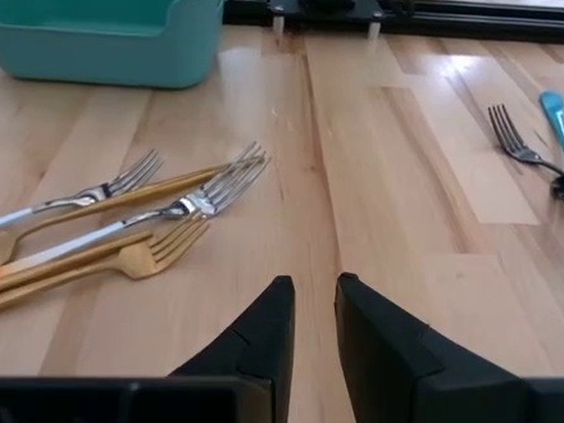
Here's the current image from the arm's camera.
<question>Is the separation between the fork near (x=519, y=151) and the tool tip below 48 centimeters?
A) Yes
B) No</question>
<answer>A) Yes</answer>
